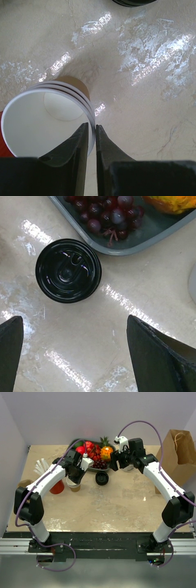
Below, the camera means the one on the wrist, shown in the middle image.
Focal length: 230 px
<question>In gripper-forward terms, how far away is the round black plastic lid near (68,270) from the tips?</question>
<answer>16.1 cm</answer>
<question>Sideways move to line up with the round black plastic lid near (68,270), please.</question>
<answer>Left: 1.1 cm</answer>
